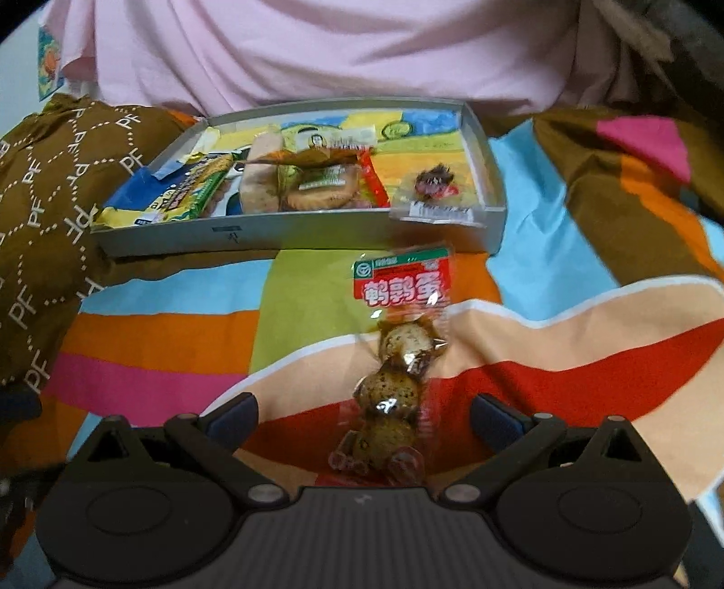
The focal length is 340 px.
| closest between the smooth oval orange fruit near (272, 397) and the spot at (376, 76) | No smooth oval orange fruit in view |
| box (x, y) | (293, 235) |
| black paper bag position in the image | Not found |
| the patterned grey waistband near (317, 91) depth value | Not in this picture |
